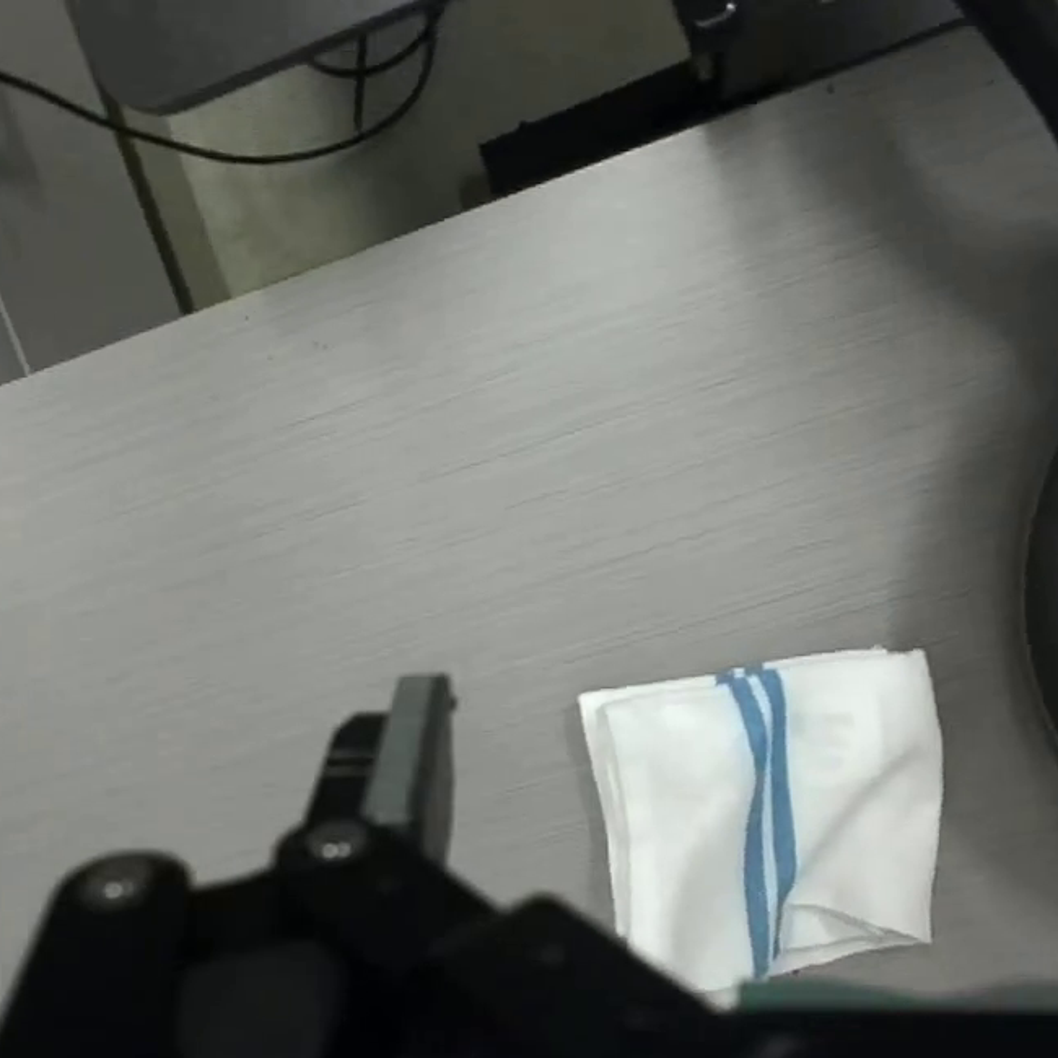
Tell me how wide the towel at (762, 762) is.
165 millimetres
